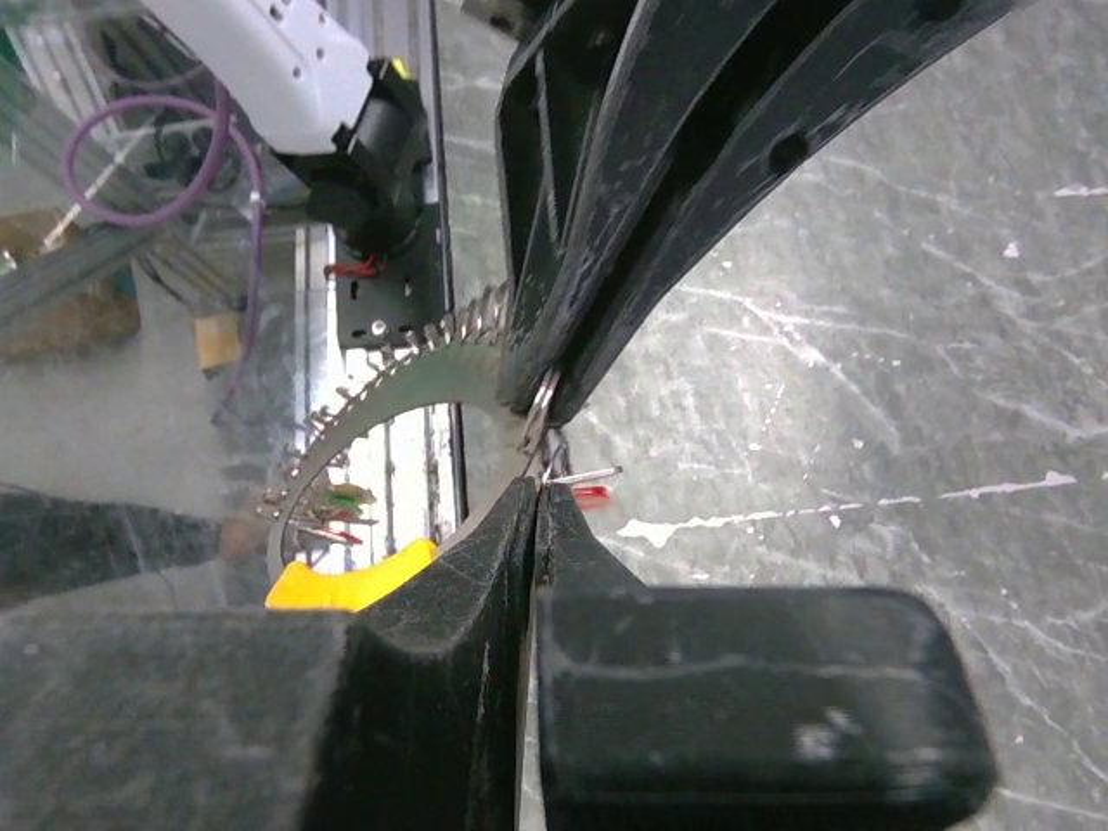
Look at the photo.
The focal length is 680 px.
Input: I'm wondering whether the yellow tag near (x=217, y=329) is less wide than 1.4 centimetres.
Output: no
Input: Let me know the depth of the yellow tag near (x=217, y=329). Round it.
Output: 52 centimetres
